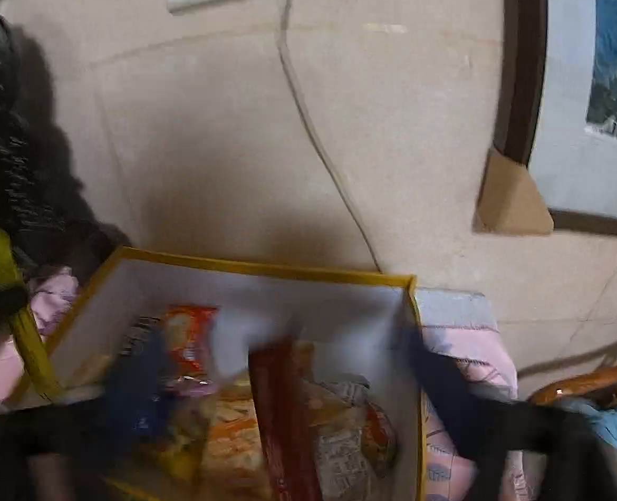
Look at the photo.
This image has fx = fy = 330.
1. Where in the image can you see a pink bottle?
I don't see a pink bottle.
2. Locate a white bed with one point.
I can't find the white bed in this picture.
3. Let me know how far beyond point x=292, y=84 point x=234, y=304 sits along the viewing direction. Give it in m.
The range offset of point x=234, y=304 beyond point x=292, y=84 is 0.045 meters.
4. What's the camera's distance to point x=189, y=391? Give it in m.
From the lens, point x=189, y=391 is about 0.293 meters away.
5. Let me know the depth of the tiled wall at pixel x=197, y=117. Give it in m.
The image puts the tiled wall at pixel x=197, y=117 at a depth of 0.327 meters.
